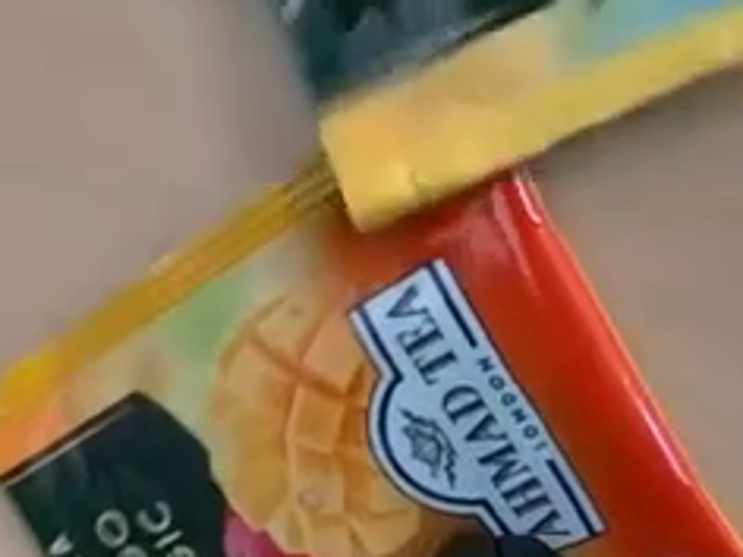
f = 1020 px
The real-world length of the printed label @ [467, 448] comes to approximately 0.03 meters.
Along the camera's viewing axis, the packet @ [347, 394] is 0.10 meters out.
